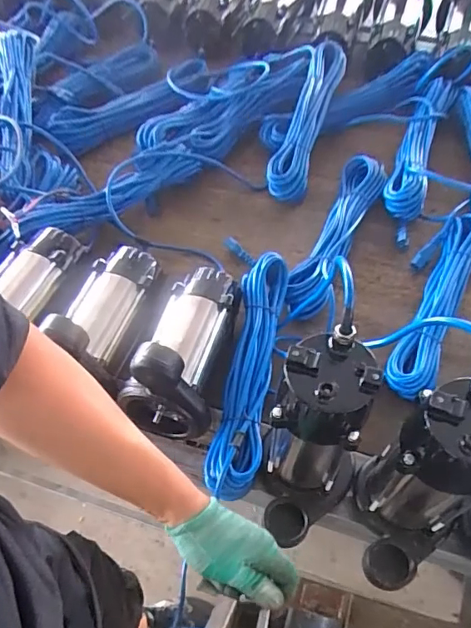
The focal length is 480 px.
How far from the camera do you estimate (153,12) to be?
3.907 feet

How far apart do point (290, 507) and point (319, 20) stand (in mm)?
965

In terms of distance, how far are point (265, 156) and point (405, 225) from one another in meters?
0.293

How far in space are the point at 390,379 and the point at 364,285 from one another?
0.205m

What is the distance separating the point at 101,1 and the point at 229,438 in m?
1.116

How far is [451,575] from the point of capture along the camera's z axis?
113.2 centimetres

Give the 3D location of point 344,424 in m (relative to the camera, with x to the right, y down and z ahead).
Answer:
(0.098, 0.104, 0.425)

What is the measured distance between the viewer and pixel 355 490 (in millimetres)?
574

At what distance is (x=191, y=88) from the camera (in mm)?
1068

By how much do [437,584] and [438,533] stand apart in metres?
0.808

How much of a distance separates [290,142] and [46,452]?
27.46 inches

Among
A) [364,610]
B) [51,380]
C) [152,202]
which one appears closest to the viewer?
[51,380]

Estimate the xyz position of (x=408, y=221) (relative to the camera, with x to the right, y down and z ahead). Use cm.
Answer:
(29.2, -13.8, 88.2)

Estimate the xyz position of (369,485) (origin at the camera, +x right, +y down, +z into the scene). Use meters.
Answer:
(0.166, 0.217, 0.564)

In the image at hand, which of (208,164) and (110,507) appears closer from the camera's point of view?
(208,164)

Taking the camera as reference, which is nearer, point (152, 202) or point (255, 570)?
point (255, 570)

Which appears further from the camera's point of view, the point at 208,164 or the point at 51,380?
the point at 208,164

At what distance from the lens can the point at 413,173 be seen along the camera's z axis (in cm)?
85.8

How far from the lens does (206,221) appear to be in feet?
3.103

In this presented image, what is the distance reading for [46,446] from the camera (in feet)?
1.363

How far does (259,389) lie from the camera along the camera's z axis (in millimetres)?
640

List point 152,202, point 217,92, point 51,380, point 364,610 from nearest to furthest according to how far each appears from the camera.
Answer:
1. point 51,380
2. point 364,610
3. point 152,202
4. point 217,92

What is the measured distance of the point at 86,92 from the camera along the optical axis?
1100 millimetres
